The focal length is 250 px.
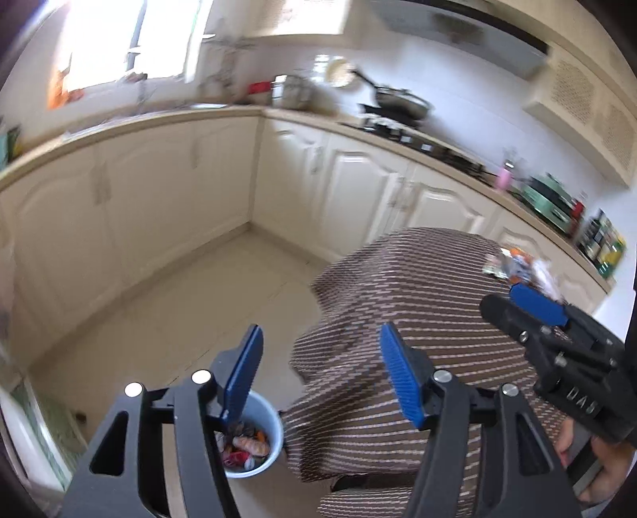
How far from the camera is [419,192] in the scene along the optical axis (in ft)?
3.001

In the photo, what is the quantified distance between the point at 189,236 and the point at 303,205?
600mm

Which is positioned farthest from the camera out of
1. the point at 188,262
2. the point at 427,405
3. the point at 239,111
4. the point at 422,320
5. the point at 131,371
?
the point at 188,262

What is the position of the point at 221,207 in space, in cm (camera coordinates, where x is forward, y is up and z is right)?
(119.4, 31.4, -52.7)

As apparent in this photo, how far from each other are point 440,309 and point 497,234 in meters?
0.810

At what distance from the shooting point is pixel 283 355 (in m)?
0.927

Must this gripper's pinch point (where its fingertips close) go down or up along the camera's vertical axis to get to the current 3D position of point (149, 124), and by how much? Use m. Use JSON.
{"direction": "up", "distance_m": 0.541}

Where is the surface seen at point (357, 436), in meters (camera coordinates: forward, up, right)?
(0.250, -0.211, 0.045)

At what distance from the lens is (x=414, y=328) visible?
23.9cm

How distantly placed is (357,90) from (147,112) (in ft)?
4.147

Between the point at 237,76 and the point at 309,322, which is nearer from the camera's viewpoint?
the point at 309,322

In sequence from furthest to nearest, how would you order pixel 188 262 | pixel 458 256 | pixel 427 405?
pixel 188 262 → pixel 458 256 → pixel 427 405

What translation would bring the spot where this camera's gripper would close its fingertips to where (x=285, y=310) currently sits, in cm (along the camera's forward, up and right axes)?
(97.6, -16.5, -16.2)

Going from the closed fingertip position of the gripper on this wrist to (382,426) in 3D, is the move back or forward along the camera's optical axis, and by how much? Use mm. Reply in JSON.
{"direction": "forward", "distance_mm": 84}

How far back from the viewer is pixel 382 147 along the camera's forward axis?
2.940 ft

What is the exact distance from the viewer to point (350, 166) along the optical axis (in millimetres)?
1010

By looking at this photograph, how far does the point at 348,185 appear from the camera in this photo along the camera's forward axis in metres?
1.063

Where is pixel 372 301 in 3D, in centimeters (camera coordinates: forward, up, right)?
(29.1, -4.3, 6.3)

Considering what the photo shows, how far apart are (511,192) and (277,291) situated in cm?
138.0

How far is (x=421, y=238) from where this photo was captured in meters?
0.411

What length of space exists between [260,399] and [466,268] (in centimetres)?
53.7

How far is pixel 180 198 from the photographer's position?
92.8 cm

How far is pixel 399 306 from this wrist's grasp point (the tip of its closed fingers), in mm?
160

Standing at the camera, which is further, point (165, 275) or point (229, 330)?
point (165, 275)

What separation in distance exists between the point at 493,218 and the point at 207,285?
1310 mm

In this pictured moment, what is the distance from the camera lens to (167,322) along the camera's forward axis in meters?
0.887

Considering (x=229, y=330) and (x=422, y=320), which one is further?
(x=229, y=330)
